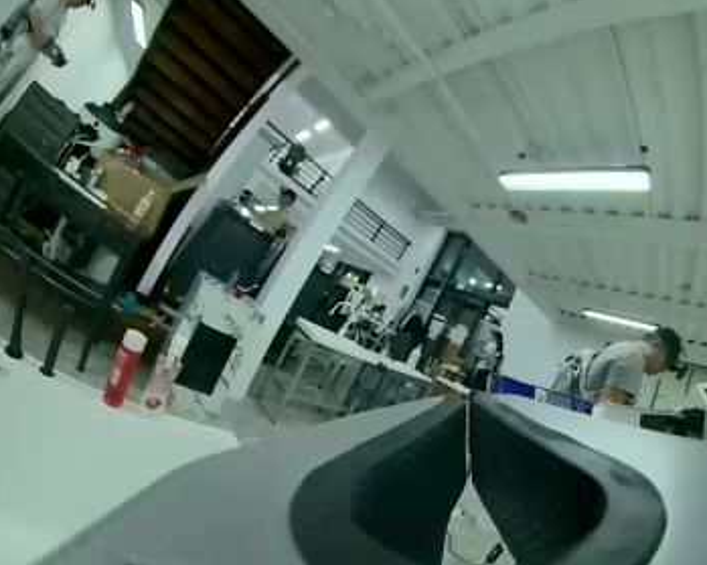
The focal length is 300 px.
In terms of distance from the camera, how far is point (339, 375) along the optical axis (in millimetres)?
3089

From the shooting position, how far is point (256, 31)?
2.341 m

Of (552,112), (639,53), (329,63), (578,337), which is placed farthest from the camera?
(578,337)

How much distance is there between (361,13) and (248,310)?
2.233m

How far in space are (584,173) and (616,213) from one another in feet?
3.243

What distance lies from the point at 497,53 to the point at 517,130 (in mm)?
865

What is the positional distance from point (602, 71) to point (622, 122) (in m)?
0.411

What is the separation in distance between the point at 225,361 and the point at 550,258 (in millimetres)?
3614

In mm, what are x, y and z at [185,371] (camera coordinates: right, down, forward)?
(-1045, 547, 1895)

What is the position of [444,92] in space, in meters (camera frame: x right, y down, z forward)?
(0.572, -1.347, 1.830)

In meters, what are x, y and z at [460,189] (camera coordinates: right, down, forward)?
(1.236, -1.111, 3.344)

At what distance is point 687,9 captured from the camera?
41.6cm

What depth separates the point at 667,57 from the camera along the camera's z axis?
73.8cm

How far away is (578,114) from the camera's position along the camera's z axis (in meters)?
1.469

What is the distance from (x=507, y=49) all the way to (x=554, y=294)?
318.6 cm

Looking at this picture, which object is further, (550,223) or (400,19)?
(550,223)

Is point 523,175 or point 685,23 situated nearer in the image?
point 685,23

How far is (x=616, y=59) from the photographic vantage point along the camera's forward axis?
3.122ft

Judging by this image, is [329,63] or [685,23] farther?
[329,63]

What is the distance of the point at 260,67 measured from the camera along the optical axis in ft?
8.629

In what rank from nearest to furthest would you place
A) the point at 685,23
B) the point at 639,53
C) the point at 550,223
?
the point at 685,23 → the point at 639,53 → the point at 550,223

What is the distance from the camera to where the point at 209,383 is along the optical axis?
1973 millimetres

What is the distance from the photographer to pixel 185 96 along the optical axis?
301.7 cm
